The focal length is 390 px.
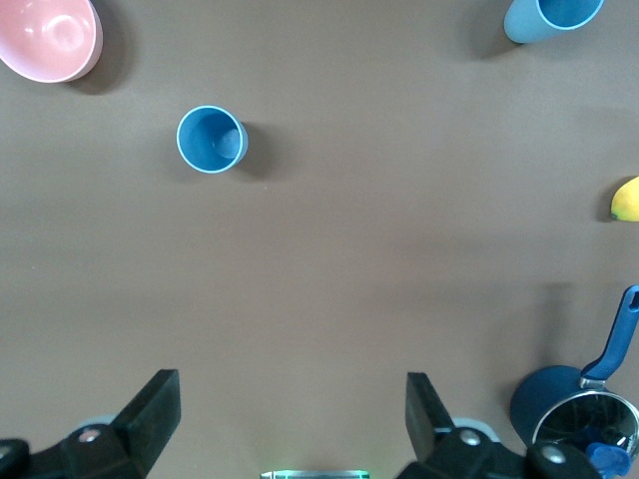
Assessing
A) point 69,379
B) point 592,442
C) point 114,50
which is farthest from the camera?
point 69,379

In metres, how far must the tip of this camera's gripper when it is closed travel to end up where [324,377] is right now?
0.517

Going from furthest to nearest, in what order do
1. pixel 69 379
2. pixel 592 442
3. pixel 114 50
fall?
pixel 69 379
pixel 592 442
pixel 114 50

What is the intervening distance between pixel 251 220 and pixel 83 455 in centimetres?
50.1

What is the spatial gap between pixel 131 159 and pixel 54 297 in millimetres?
262

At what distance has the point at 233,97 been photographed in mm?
548

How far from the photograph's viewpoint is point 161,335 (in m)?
0.630

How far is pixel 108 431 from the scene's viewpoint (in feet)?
0.351

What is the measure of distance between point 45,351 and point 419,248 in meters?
0.635

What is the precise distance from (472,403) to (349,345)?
244 millimetres

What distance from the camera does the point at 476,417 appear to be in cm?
67.5

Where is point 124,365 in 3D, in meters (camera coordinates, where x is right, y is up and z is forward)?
(-0.331, -0.209, 0.642)

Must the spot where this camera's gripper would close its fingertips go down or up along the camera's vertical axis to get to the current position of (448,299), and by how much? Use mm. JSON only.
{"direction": "down", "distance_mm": 35}

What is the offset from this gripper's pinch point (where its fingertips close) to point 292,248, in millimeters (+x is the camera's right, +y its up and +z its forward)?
(-36, 48, 436)

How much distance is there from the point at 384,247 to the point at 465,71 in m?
0.279

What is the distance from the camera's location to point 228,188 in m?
0.577

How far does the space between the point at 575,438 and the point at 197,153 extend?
0.706 meters

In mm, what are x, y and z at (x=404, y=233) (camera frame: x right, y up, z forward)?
(128, 12, 596)

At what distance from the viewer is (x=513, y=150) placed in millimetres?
570

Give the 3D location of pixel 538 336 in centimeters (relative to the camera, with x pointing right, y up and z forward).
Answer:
(36.2, -16.0, 64.0)

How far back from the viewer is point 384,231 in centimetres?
59.5

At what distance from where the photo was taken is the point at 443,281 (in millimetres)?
615

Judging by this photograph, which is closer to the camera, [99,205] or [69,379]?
[99,205]

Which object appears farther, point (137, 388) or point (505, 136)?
point (137, 388)

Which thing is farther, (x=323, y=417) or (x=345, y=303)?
(x=323, y=417)

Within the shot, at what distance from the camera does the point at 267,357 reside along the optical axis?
0.641 meters

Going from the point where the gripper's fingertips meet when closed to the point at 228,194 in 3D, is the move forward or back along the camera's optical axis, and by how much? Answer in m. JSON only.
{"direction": "forward", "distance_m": 0.416}
